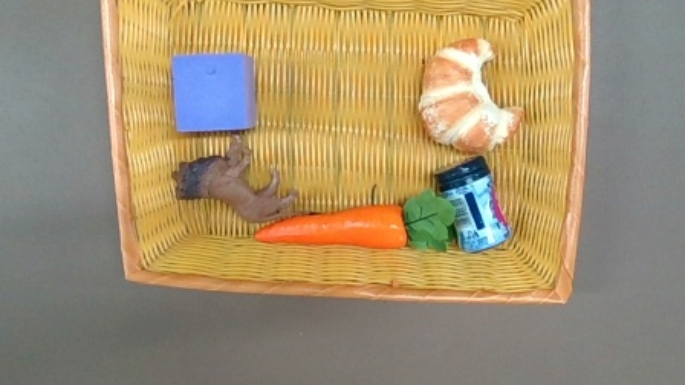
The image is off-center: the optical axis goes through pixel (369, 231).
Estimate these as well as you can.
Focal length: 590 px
<question>Give the croissant's coordinates in the camera frame, in m, with axes x forward, y left, z up.</question>
<answer>(0.509, -0.080, 0.097)</answer>
